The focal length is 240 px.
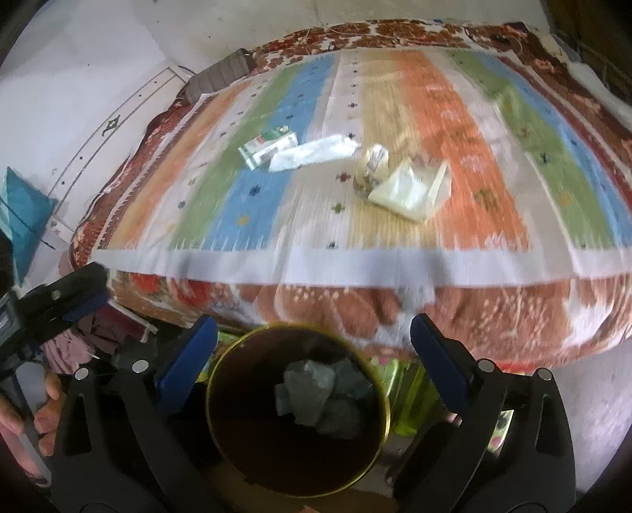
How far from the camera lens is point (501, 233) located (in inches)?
8.67

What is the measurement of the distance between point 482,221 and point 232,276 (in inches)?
12.66

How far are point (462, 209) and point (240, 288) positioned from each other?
0.29 m

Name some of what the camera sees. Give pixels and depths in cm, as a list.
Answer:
- upright bin [221, 379]: 31.2 cm

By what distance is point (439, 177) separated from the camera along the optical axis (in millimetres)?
221

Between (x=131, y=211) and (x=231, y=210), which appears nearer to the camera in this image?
(x=231, y=210)

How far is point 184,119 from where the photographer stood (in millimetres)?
832

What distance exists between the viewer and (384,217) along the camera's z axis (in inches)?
10.77

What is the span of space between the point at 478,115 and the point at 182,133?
907mm

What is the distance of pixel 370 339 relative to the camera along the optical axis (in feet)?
0.88

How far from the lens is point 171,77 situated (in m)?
1.02

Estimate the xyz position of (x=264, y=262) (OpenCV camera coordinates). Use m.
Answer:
(-0.062, 0.015, 0.299)

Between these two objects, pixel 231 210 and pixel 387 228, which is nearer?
pixel 387 228

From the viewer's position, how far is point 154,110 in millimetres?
963

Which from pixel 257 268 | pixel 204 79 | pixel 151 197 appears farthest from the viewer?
pixel 204 79

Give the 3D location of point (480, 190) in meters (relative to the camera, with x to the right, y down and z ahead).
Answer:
(0.217, -0.079, 0.257)

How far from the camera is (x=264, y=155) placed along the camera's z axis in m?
0.41

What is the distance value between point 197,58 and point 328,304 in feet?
5.32
